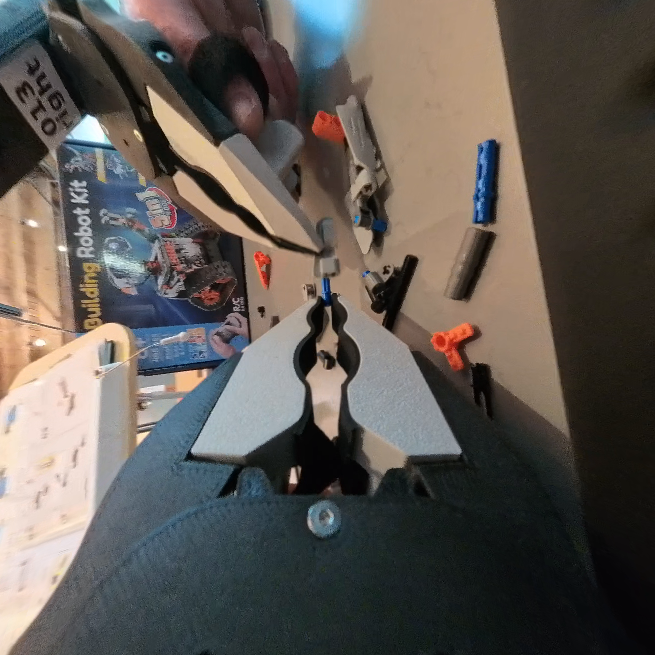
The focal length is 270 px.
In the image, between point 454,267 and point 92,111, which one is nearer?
point 454,267

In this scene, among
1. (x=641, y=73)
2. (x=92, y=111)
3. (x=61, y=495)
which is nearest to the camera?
(x=641, y=73)

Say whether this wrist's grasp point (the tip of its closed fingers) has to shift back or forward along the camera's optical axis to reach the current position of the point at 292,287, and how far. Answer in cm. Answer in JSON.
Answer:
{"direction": "forward", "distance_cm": 11.0}

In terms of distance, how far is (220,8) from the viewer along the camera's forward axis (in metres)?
0.147

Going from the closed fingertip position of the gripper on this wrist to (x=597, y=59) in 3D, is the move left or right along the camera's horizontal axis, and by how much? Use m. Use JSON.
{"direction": "right", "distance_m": 0.049}

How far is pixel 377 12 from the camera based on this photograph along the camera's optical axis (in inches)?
4.99

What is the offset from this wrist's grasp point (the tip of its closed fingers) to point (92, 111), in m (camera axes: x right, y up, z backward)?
(-0.135, 0.109, -0.006)

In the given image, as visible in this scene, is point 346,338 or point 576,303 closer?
point 576,303

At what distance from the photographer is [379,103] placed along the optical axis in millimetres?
131

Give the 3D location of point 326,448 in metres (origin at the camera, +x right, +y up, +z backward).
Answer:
(0.000, -0.051, -0.116)

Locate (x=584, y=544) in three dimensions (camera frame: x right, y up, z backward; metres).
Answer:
(0.069, -0.058, -0.073)

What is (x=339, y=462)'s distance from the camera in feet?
0.371

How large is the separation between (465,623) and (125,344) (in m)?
0.371

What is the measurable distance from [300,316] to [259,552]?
0.264 feet

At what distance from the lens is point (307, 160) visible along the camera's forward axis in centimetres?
20.8

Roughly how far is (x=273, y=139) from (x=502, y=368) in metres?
0.156

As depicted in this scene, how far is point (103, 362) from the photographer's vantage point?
0.985ft

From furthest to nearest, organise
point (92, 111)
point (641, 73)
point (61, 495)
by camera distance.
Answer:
point (61, 495) → point (92, 111) → point (641, 73)

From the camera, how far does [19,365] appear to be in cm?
402.2

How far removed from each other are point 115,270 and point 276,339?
0.399 metres

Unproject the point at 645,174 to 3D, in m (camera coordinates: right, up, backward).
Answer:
(0.053, 0.025, -0.046)

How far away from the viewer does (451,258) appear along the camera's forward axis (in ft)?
0.337

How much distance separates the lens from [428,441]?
66mm

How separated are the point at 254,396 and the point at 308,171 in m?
0.189

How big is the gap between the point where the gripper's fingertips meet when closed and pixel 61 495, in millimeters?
325

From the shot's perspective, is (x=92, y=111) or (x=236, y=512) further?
(x=92, y=111)

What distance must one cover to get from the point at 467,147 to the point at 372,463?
10.5 centimetres
